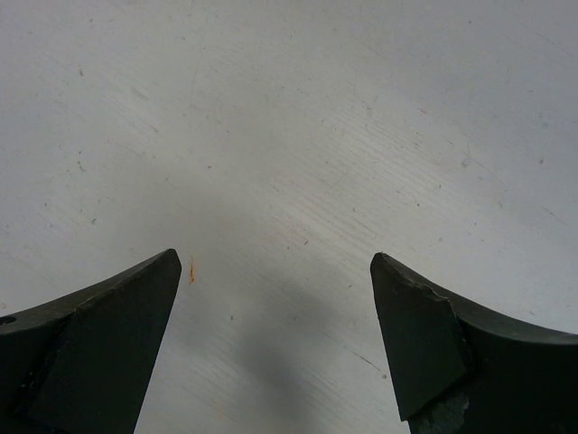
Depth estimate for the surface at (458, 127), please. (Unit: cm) Approximately 21.2 cm
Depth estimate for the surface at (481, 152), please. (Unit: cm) Approximately 21.1 cm
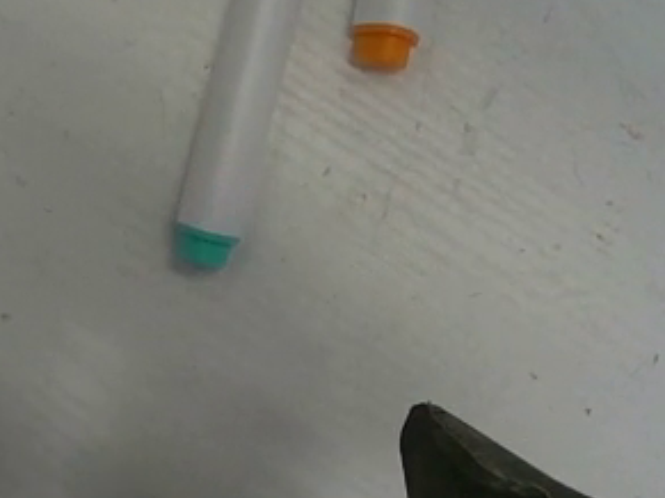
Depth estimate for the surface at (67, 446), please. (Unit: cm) Approximately 18.1 cm
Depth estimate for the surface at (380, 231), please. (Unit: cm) Approximately 18.5 cm
